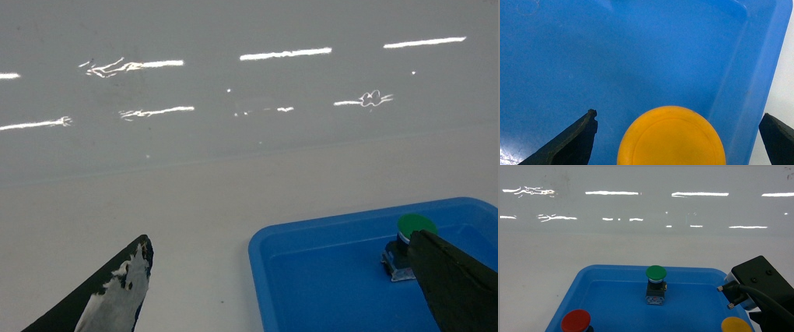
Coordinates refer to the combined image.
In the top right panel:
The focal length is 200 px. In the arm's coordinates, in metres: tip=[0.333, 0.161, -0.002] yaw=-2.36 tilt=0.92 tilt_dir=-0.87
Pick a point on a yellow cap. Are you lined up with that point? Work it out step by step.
Yellow cap: pixel (672, 150)
Going straight down, the gripper lands at: (677, 121)
Gap right in the picture ≈ -0.007 m
Gap up in the picture ≈ -0.016 m
Picture right, in the arm's axes = (cos(yaw), sin(yaw)) = (cos(-2.36), sin(-2.36)) = (-0.710, -0.704)
Picture up, in the arm's axes = (-sin(yaw), cos(yaw)) = (0.704, -0.710)
Move = gap right × picture right + gap up × picture up = -0.007 × (-0.710, -0.704) + (-0.016) × (0.704, -0.710) = (-0.006, 0.016) m
New position = tip + move = (0.333, 0.161) + (-0.006, 0.016) = (0.327, 0.177) m
Distance to move = √((-0.006)² + 0.016²) = 0.017 m
Lined up (within 0.02 m)? 0.017 < 0.02, so yes
